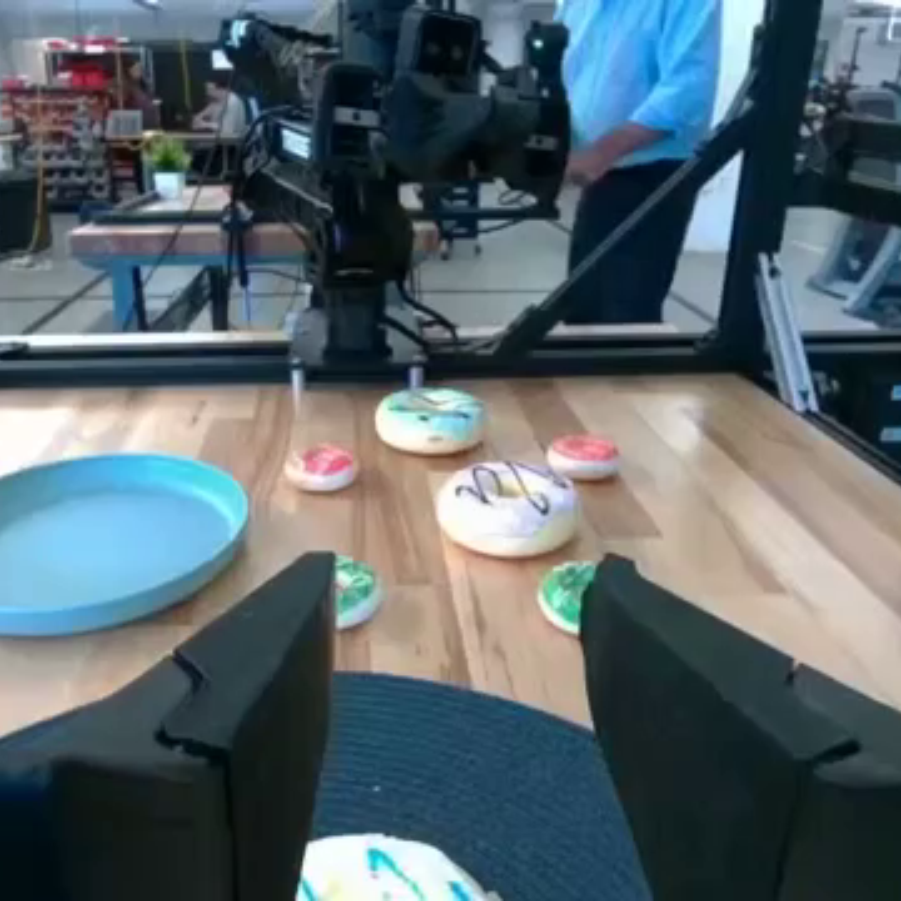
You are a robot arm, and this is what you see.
Along the gripper's pointing direction, the white donut at (506, 504) lies ahead of the fingertips by 33 centimetres.
With respect to the gripper tips, the lateral displacement of the white donut at (506, 504) is 5 centimetres to the right.
